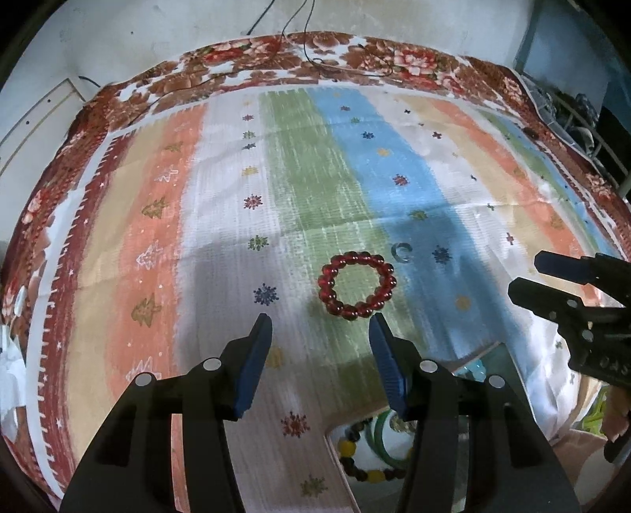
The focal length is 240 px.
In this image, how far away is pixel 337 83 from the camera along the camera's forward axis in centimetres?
48.5

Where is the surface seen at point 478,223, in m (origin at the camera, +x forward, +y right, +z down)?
(0.274, 0.215, -0.049)

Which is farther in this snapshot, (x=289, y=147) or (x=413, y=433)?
(x=289, y=147)

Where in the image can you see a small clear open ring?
(404, 248)

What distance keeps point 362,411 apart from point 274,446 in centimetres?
7.7

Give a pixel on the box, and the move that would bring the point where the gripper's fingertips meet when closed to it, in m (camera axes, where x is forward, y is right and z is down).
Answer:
(369, 451), offset (0.016, 0.040, 0.118)

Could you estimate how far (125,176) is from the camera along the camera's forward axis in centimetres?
29.5

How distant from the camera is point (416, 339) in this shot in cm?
20.1

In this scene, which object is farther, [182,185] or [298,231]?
[182,185]

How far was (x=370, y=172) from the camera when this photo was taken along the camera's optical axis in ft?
0.997

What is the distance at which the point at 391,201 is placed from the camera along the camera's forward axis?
0.280m

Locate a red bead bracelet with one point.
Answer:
[357,284]

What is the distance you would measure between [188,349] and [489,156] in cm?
57.3

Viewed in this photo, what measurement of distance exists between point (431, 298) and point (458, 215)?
0.132 meters

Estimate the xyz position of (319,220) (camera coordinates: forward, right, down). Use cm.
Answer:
(26.0, 0.0, -4.3)

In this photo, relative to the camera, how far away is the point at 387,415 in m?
0.163

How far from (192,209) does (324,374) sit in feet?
0.766

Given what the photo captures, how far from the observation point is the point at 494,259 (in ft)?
0.809

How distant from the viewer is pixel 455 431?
0.045 metres

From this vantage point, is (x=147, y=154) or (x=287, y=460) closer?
(x=287, y=460)
